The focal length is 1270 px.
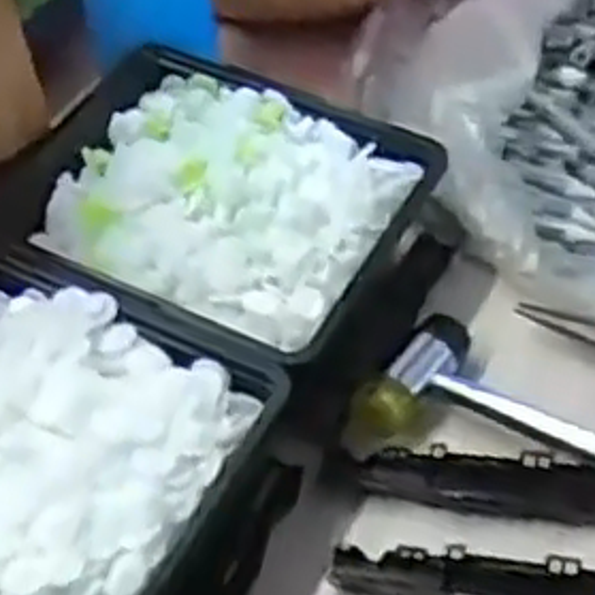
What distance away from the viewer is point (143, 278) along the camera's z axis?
20.31 inches

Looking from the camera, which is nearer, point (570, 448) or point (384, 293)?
point (570, 448)

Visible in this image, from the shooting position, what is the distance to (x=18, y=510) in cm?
43.3

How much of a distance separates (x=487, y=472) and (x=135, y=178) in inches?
7.64

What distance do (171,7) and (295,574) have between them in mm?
305

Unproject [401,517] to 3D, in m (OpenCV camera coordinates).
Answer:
(0.039, 0.082, 0.487)

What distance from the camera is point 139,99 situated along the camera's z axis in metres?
0.588

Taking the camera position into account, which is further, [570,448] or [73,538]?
[570,448]

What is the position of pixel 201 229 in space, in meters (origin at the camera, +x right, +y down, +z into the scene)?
(-0.041, -0.029, 0.543)

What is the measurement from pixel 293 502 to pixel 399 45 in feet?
0.928

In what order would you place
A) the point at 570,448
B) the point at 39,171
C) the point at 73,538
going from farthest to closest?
the point at 39,171, the point at 570,448, the point at 73,538

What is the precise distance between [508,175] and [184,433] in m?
0.215

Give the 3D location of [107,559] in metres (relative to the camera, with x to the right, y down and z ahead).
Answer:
(-0.064, 0.088, 0.435)

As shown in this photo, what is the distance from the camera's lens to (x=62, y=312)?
0.488m

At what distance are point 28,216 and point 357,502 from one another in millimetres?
190

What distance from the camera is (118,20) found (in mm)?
648

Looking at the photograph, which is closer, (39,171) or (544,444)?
(544,444)

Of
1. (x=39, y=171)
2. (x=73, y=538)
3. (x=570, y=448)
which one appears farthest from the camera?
(x=39, y=171)

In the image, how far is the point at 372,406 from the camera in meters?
0.512

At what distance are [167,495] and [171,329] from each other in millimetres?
75

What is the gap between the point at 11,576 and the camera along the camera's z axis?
16.68 inches

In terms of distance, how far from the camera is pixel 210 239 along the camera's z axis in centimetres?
54.0

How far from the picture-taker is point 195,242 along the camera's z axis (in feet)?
1.771
